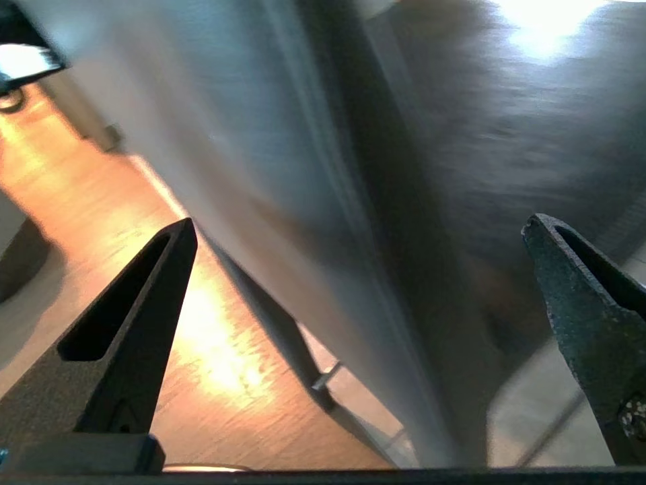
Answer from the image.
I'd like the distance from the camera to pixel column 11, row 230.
approx. 1.427 meters
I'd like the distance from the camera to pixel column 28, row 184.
approx. 1.990 meters
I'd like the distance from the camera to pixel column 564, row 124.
approx. 0.299 meters
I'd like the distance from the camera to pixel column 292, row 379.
approx. 0.875 meters
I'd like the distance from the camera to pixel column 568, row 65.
approx. 0.342 meters
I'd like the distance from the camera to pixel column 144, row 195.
approx. 1.553 meters
